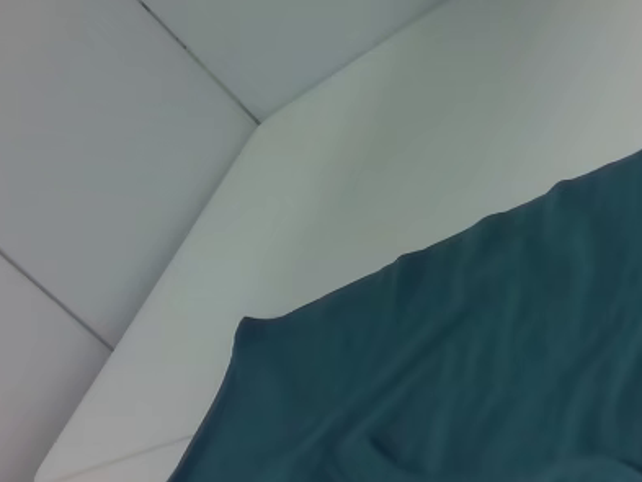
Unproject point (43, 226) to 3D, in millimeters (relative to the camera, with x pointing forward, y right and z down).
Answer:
(1113, -313, -17)

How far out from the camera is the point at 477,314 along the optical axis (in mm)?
592

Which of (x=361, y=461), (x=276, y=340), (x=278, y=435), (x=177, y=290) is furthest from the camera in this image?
(x=177, y=290)

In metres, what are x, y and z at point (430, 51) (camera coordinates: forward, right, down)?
(1.020, 0.114, -0.197)

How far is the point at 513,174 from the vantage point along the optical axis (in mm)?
689

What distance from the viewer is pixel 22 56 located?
3.762ft

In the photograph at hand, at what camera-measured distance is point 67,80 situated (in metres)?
1.176

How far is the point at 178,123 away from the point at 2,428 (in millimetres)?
436

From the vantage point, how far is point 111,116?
3.940 feet

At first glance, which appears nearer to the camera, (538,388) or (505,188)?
(538,388)

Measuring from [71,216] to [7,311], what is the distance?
0.134 metres

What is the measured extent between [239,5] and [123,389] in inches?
19.91

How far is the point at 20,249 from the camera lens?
1091mm

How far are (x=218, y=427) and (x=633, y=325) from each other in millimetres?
361

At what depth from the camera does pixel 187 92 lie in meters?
1.277

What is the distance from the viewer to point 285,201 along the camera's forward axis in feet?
3.356

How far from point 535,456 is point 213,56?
93.1 cm

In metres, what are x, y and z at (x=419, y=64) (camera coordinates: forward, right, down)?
(1.017, 0.101, -0.183)

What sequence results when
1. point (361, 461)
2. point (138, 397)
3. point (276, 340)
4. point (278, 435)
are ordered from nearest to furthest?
1. point (361, 461)
2. point (278, 435)
3. point (276, 340)
4. point (138, 397)

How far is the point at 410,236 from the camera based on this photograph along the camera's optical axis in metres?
0.741

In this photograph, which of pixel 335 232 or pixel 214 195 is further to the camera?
pixel 214 195

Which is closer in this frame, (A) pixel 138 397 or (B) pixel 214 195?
(A) pixel 138 397

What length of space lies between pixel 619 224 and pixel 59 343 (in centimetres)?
71.4
